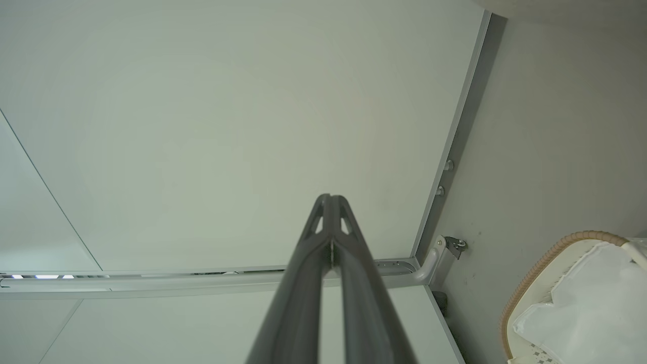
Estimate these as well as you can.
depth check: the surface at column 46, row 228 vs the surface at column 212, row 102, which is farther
The surface at column 46, row 228.
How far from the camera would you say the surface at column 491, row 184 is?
0.634 meters.
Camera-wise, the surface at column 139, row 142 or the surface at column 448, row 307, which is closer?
The surface at column 139, row 142.
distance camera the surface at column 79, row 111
0.555 meters.
